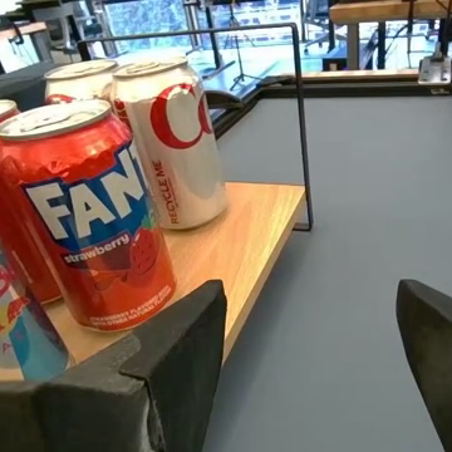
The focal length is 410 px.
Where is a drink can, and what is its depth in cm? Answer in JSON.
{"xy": [160, 98], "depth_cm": 26.5}
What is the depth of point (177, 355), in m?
0.070
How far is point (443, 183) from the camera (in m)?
0.448
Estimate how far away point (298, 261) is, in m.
0.361
